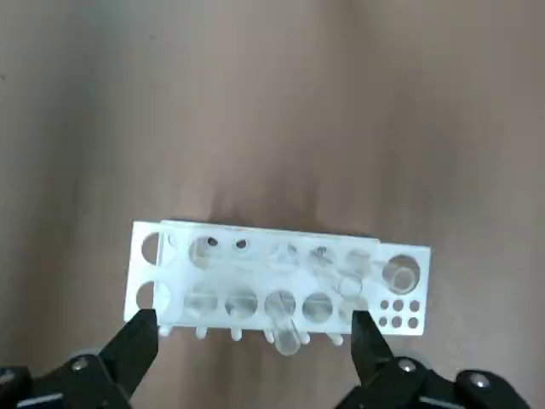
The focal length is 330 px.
How far away does the rack near (277, 319) sit from the point where this was shot in cm?
24.0cm.
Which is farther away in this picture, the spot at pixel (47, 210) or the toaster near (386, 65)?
Not visible.
